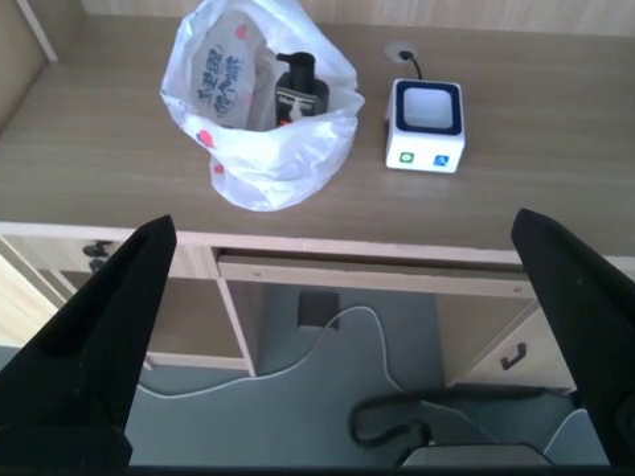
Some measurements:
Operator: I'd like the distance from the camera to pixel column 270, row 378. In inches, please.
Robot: 44.9
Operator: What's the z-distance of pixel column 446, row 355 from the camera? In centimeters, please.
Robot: 115.3
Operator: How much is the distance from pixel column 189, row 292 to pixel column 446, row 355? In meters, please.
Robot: 0.695
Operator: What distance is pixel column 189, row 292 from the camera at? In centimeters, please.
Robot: 115.0
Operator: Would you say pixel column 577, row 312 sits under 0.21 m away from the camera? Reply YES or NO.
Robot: YES
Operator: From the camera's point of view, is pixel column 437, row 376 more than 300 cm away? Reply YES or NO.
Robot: NO
